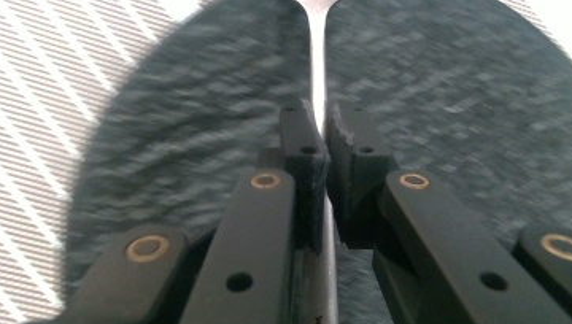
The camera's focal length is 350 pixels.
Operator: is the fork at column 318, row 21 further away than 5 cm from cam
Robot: Yep
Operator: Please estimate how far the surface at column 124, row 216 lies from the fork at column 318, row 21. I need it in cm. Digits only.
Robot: 9.3
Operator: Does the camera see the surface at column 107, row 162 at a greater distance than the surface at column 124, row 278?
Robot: Yep
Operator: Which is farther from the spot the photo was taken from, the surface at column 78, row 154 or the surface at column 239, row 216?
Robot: surface at column 78, row 154
